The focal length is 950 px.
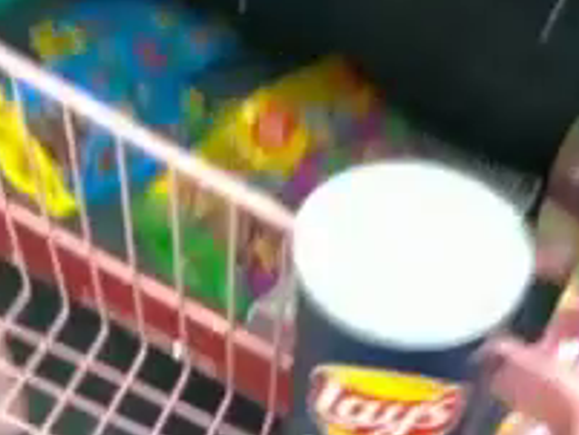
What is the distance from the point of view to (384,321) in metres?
0.26

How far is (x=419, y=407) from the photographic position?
0.28 m

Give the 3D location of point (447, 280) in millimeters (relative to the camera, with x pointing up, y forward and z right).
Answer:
(-19, 268, 45)

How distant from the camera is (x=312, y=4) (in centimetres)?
78.1

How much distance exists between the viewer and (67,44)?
0.71 m

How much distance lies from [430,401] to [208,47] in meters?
0.54

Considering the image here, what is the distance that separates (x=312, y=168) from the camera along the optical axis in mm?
688

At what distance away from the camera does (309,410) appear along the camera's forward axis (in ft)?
0.99

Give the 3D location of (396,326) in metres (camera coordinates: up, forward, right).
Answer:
(-0.031, 0.258, 0.029)

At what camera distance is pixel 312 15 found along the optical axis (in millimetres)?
787

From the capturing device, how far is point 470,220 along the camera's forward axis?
11.08 inches

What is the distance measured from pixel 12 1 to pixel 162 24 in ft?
0.41

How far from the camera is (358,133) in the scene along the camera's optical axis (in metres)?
0.75

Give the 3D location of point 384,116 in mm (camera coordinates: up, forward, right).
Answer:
(79, 763, 77)
